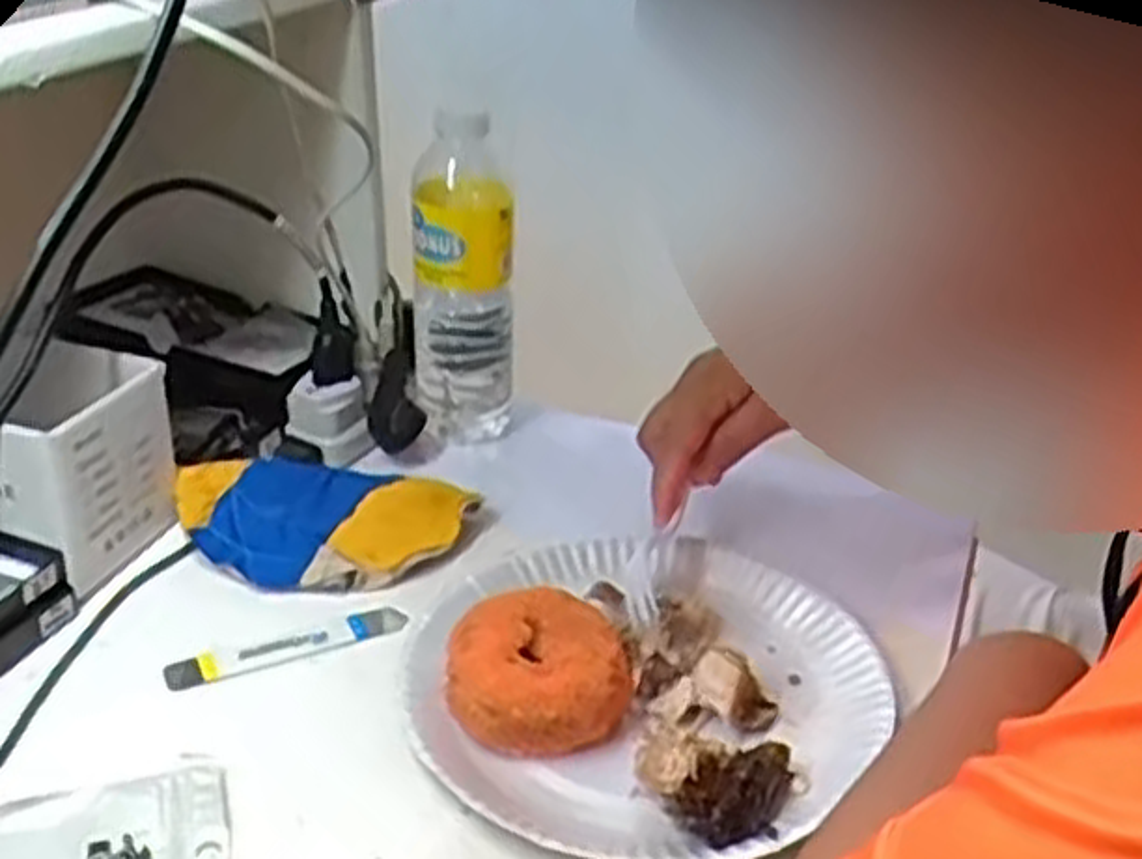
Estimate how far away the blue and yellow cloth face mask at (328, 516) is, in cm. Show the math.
Edges: (175, 502), (459, 541)
Actual span across the view ~ 15.4 cm
Span in pixels = sqrt((459 - 175)**2 + (541 - 502)**2) = 287 px
Focal length ~ 1220 px
Distance = focal length * actual span / span in pixels = 1220 * 15.4 / 287 = 65.5 cm
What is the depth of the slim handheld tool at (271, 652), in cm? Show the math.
Edges: (163, 678), (407, 615)
Actual span across the view ~ 12.2 cm
Span in pixels = sqrt((407 - 163)**2 + (678 - 615)**2) = 252 px
Distance = focal length * actual span / span in pixels = 1220 * 12.2 / 252 = 59.1 cm
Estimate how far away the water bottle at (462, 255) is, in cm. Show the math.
Edges: (462, 114), (462, 442)
Actual span across the view ~ 20.0 cm
Span in pixels = 442 - 114 = 328 px
Distance = focal length * actual span / span in pixels = 1220 * 20.0 / 328 = 74.4 cm
